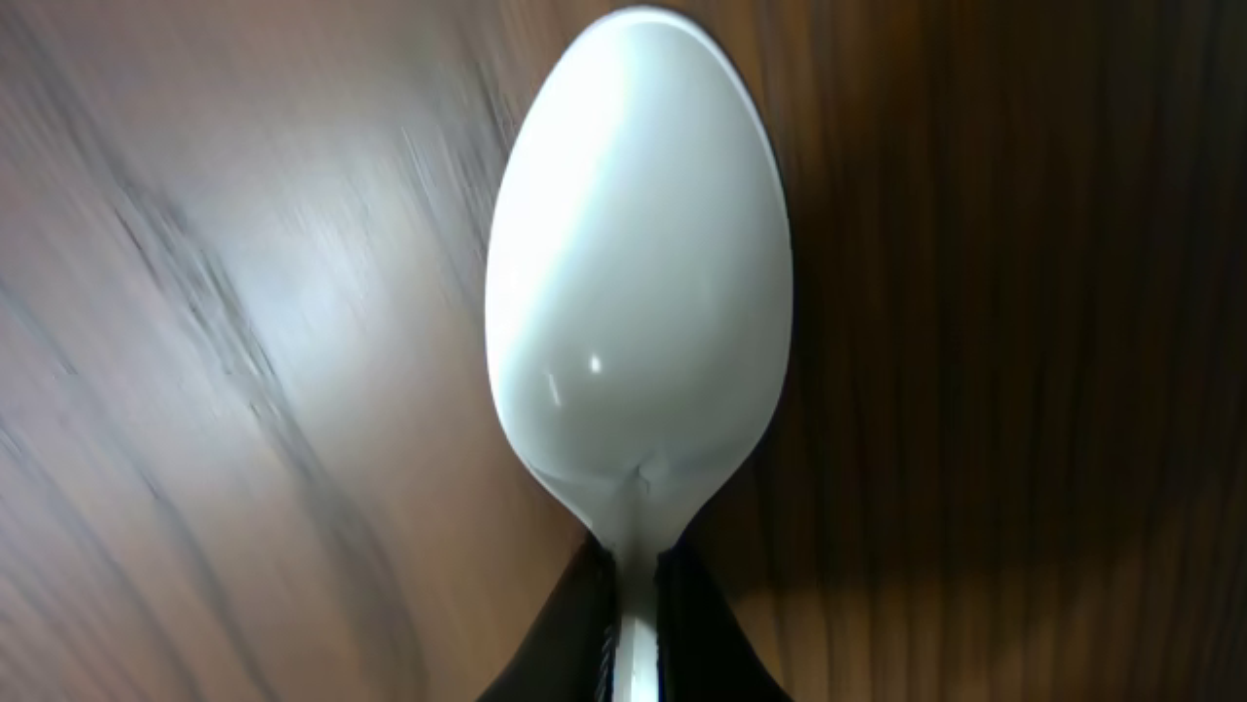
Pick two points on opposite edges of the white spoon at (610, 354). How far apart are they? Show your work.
Real size ≈ 3.7 cm
Opposite edges: (488, 354), (786, 354)
Size in the image = 786 − 488 = 298 px
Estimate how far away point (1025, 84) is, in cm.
7.0
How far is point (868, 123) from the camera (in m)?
0.072
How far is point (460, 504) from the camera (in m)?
0.092
